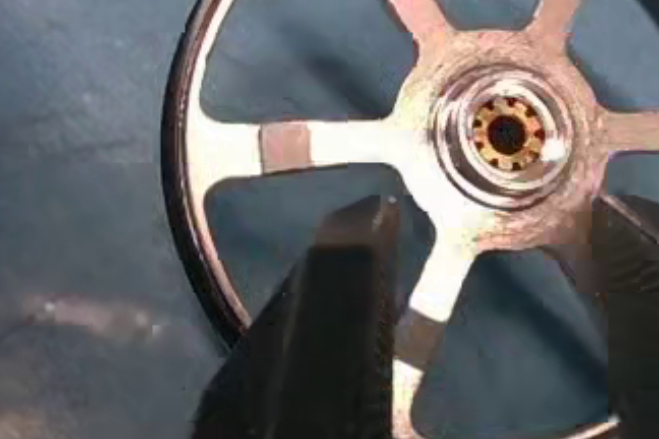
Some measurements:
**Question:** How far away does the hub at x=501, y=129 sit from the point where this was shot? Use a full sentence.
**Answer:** The distance from the camera to the hub at x=501, y=129 is 10.3 centimetres.

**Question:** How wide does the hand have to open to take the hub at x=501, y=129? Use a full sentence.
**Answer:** The hub at x=501, y=129 is approximately 1.8 centimetres in width.

